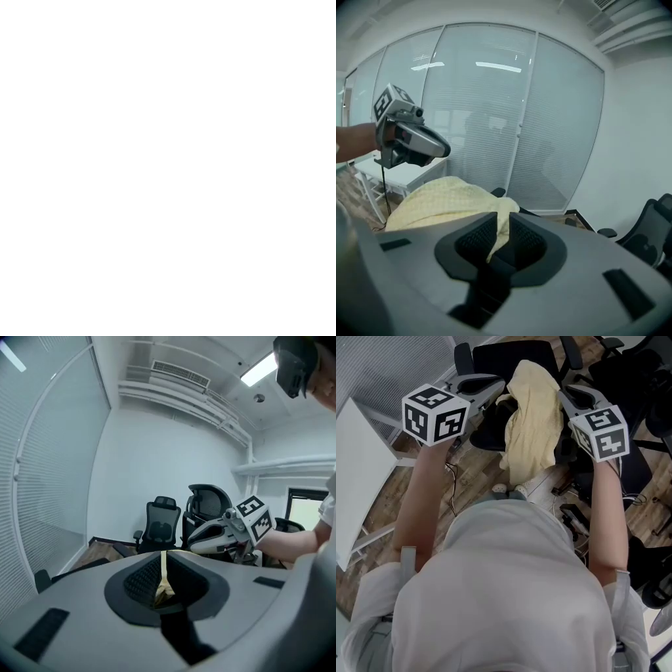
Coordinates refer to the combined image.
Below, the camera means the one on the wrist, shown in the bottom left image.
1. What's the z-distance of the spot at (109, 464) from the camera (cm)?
143.7 cm
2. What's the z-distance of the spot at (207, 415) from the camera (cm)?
150.1 cm
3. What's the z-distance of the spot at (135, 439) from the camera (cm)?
154.6 cm
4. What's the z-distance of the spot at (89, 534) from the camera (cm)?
140.0 cm
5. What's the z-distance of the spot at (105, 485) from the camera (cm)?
144.2 cm
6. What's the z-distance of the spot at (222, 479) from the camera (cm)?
213.7 cm
